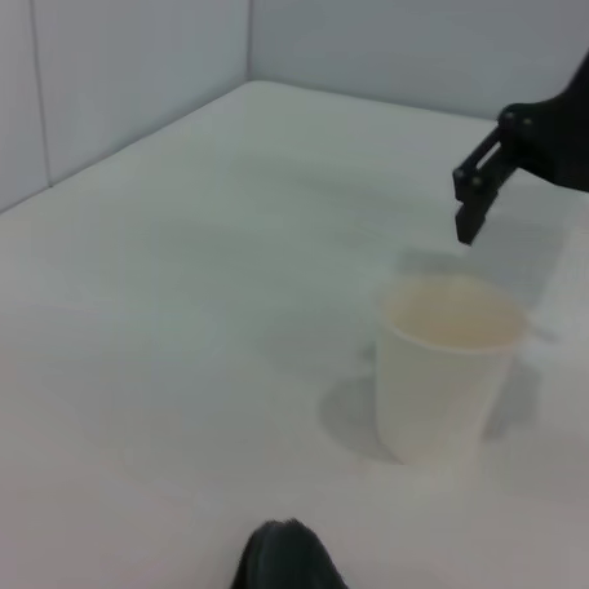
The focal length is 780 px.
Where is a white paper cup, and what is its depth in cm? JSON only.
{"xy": [452, 331], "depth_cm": 41.4}
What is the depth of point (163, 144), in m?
0.793
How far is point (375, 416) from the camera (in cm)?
43.6
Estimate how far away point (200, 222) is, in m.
0.640
